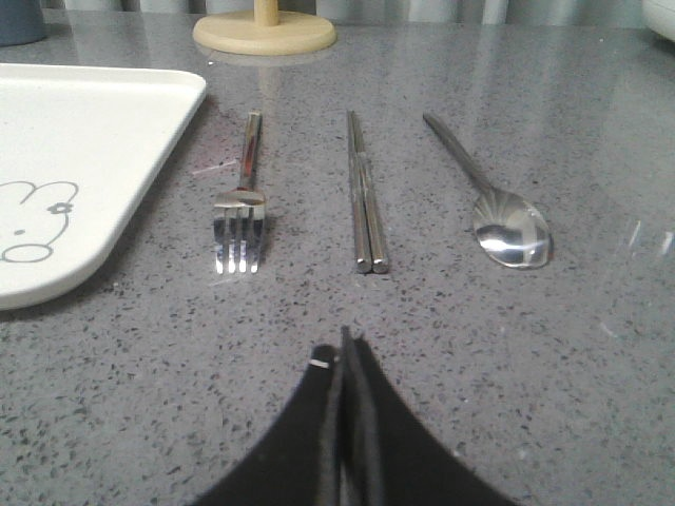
[request] To set a cup at the far right of the pair in the image, next to which object should it go, the spoon at x=512, y=232 or the fork at x=239, y=208?
[reply] the spoon
[request] So that the arms' paths don't cross, which object should the left-hand arm in the image handle, the spoon at x=512, y=232 or the fork at x=239, y=208?
[reply] the fork
[request] Would the tray at x=90, y=134 mostly fit inside a crop of the image's right half?
[reply] no
[request] In the camera view, is neither 'the gripper is right of the slim shiny utensil handle at x=469, y=168' nor 'the slim shiny utensil handle at x=469, y=168 is left of the gripper' false?
[reply] no
